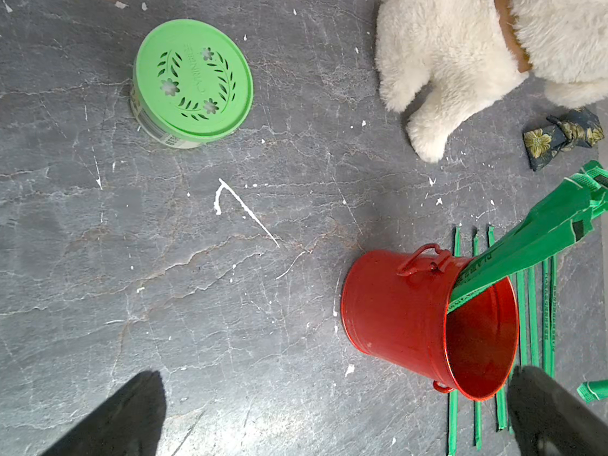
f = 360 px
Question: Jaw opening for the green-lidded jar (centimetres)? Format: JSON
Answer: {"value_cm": 6.8}

